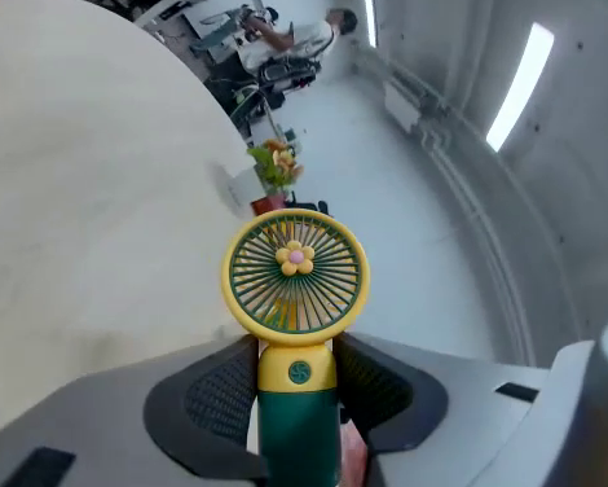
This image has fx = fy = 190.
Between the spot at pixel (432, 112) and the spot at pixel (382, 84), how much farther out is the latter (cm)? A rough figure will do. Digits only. 101
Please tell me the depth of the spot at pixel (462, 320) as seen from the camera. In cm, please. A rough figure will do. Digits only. 216
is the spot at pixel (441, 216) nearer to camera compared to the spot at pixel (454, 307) No.
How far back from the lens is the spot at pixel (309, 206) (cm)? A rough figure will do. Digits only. 250
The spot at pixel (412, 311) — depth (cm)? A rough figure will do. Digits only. 235
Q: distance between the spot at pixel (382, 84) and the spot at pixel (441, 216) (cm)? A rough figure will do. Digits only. 321
